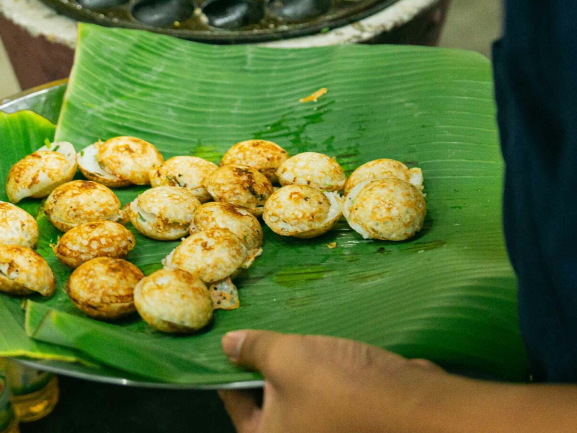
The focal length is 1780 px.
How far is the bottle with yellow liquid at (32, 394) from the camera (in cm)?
111.9
